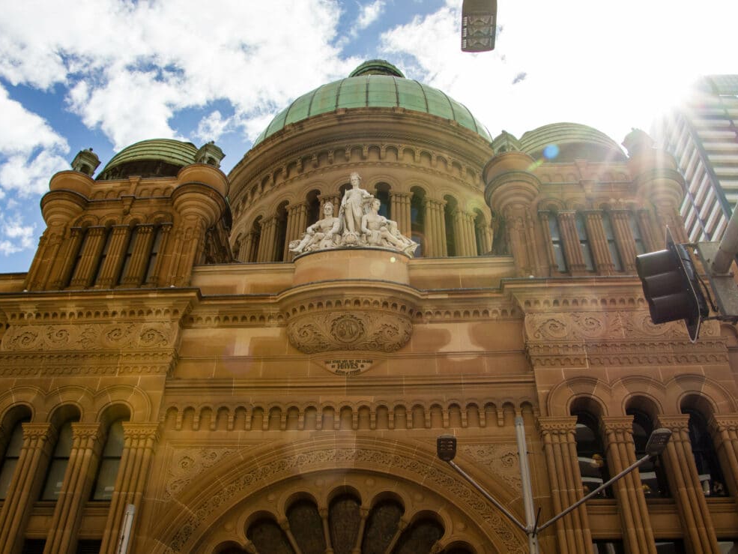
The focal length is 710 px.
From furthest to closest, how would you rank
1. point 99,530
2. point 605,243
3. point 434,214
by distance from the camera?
point 434,214 → point 605,243 → point 99,530

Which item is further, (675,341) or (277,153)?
(277,153)

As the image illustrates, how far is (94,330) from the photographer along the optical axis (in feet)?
71.1

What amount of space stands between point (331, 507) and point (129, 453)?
567 centimetres

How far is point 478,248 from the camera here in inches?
1396

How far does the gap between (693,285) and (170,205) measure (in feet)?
66.7

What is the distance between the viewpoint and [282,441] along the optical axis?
19405mm

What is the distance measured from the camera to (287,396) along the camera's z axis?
2016cm

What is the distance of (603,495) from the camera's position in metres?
18.5

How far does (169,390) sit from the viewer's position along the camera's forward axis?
804 inches

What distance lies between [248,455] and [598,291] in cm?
1125

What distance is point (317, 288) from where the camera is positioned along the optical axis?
21.4 m

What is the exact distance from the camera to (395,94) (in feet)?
131

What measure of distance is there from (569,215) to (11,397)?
61.0 ft

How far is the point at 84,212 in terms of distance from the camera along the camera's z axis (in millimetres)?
25806

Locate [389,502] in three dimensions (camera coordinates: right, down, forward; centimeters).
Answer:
(55, 611, 1918)

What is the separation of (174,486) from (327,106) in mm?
25864

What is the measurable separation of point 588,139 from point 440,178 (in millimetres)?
7662

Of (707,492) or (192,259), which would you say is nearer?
(707,492)

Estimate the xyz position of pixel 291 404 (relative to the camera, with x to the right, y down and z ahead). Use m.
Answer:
(-2.18, 3.60, 19.96)

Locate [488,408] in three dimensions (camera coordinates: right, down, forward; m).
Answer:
(3.34, 3.67, 19.75)

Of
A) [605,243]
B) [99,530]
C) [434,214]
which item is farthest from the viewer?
[434,214]

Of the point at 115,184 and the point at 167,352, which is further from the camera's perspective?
the point at 115,184
